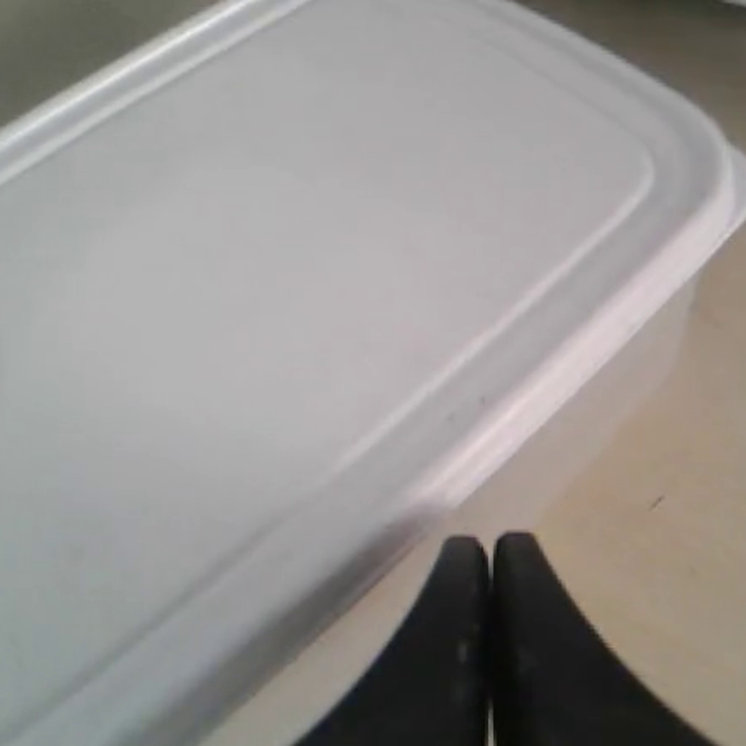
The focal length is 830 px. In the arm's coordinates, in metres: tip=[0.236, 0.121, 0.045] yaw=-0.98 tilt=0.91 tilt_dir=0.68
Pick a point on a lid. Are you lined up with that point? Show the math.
Lid: pixel (292, 255)
Spot straight below the gripper: (514, 682)
Offset right in the picture ≈ -0.039 m
Offset up in the picture ≈ 0.068 m
Picture right, in the arm's axes = (cos(yaw), sin(yaw)) = (cos(-0.98), sin(-0.98)) = (0.557, -0.830)
Picture up, in the arm's axes = (-sin(yaw), cos(yaw)) = (0.830, 0.557)
Move = offset right × picture right + offset up × picture up = -0.039 × (0.557, -0.830) + 0.068 × (0.830, 0.557) = (0.035, 0.070) m
New position = tip + move = (0.236, 0.121) + (0.035, 0.070) = (0.271, 0.191) m
Distance to move = √(0.035² + 0.070²) = 0.078 m
Lined up (within 0.02 m)? 0.078 ≥ 0.02, so no
